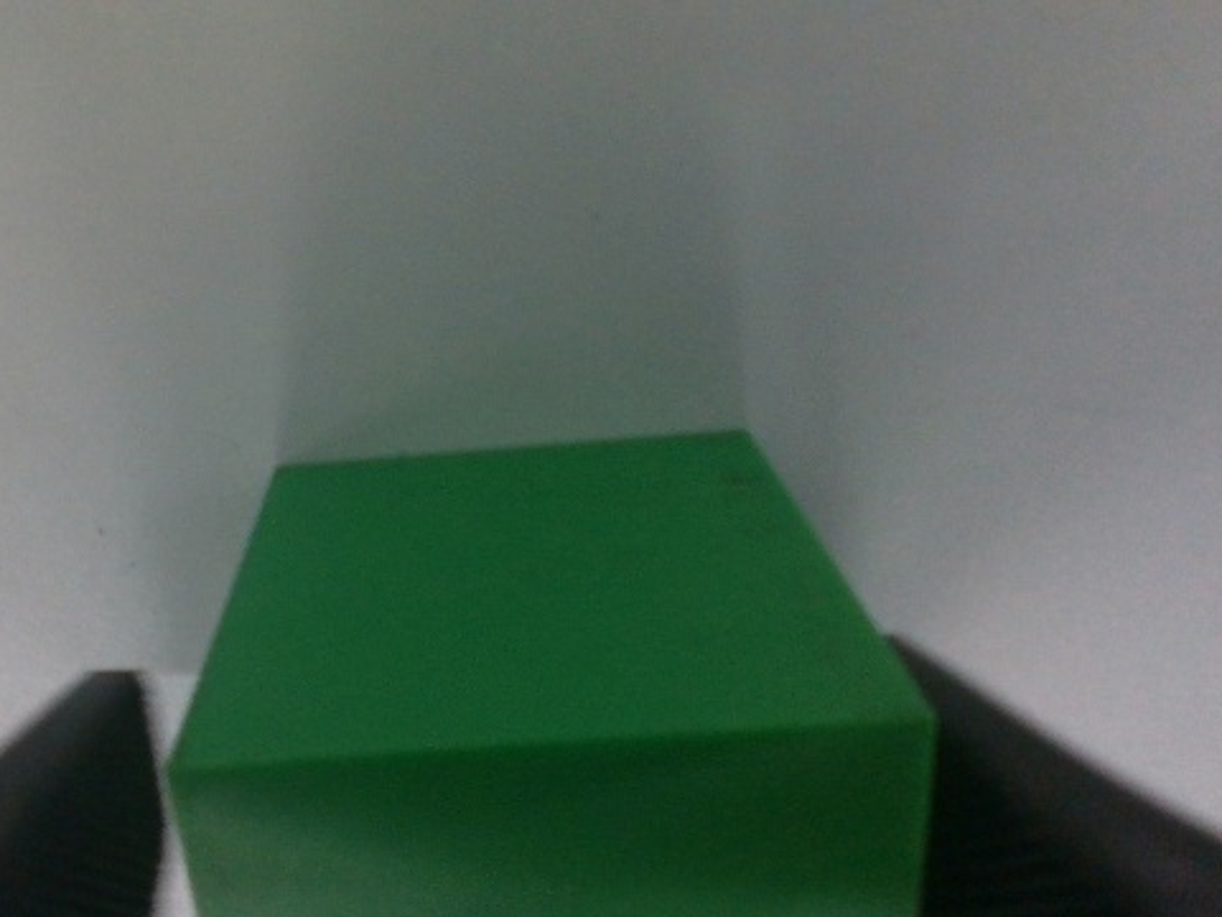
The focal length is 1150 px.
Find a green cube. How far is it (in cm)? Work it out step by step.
Location: (543, 640)
Opposite edges: (204, 673), (905, 673)
Span in the image = 905 - 204 = 701 px
Real span ≈ 5.3 cm
Depth = focal length × real span / span in the image = 1150 × 5.3 / 701 = 8.7 cm
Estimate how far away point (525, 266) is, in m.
0.115
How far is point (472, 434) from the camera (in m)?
0.121
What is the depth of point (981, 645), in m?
0.130
